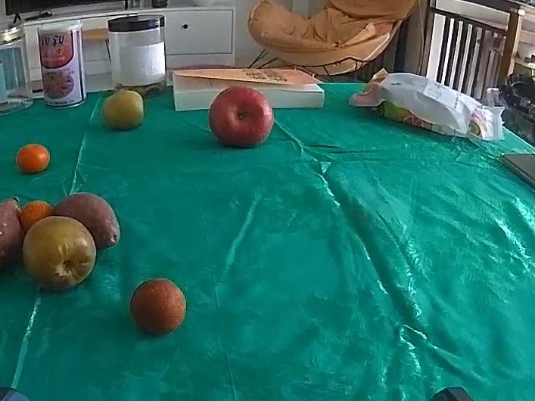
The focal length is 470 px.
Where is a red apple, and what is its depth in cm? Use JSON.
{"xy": [241, 116], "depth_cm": 47.0}
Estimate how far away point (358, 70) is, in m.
2.097
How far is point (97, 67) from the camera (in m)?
2.657
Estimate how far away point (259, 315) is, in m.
0.286
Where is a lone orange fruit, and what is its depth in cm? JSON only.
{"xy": [157, 306], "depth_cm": 26.1}
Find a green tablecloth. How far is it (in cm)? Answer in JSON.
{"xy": [296, 266], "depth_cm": 32.6}
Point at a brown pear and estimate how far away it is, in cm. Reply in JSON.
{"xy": [59, 253], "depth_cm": 27.9}
